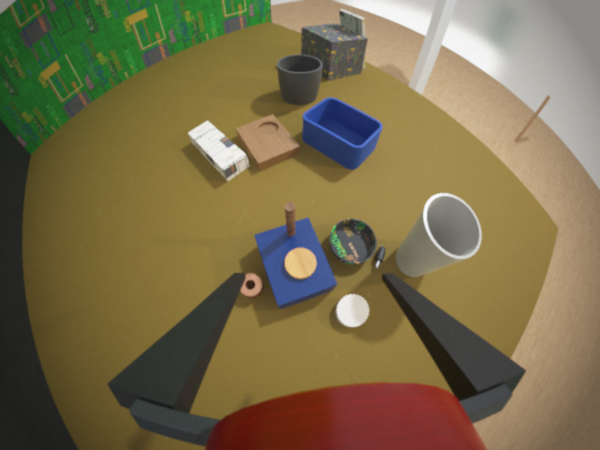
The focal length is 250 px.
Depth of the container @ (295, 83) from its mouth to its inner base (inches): 3.0 in
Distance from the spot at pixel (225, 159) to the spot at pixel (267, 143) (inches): 3.0 in
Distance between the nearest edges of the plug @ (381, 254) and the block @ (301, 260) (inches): 2.5 in
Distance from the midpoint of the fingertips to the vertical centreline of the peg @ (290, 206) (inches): 3.5 in
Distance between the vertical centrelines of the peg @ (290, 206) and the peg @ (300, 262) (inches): 1.7 in
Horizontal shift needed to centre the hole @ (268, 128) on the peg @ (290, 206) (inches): 8.5 in
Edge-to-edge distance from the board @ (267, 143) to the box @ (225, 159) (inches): 0.4 in
